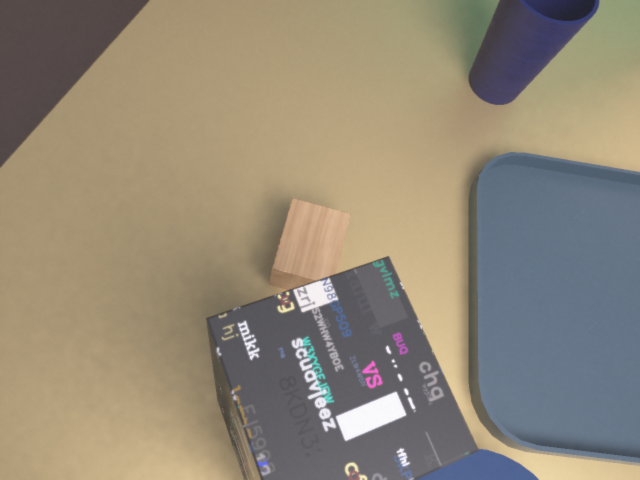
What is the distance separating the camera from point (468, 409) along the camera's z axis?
395 mm

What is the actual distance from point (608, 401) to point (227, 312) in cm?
32.4

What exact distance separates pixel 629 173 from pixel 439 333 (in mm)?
209

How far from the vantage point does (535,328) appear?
422mm

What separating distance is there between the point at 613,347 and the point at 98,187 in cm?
38.7

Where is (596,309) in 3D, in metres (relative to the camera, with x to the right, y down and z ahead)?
(0.204, 0.051, 0.435)

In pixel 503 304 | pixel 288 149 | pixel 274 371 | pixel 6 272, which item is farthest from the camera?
pixel 288 149

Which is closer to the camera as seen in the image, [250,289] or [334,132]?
[250,289]

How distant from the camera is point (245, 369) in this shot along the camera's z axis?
0.630ft

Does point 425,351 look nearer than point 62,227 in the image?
Yes

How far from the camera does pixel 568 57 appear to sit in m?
0.533

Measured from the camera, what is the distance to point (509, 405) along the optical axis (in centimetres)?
39.7

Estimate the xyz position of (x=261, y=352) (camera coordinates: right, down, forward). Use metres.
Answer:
(-0.019, 0.037, 0.195)

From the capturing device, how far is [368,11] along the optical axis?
52.1 centimetres

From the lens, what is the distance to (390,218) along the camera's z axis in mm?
443

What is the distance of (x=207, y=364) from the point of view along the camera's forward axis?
15.08 inches

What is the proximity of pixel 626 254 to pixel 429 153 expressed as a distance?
171mm
